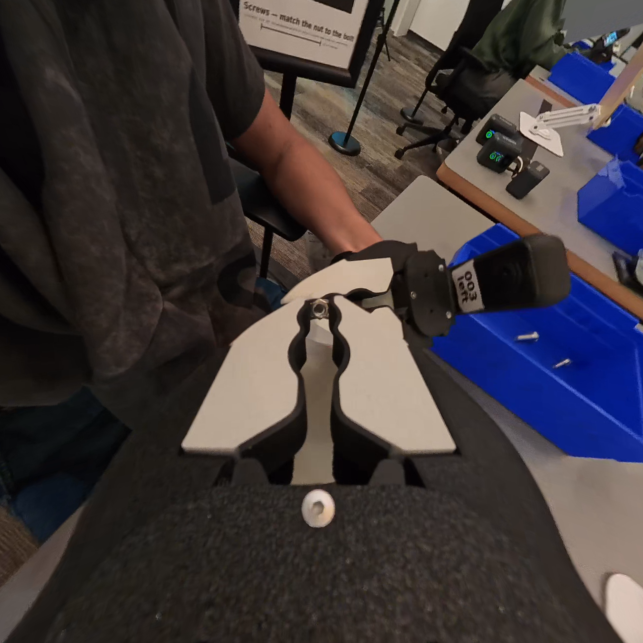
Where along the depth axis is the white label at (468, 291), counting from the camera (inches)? 8.6 in
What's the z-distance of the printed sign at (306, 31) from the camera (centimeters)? 42.7 cm
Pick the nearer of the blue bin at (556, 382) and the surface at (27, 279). the surface at (27, 279)
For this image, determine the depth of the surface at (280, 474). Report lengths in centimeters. 26.6 cm
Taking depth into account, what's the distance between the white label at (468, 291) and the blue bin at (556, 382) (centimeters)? 18.1 cm
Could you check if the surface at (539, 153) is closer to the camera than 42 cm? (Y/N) N
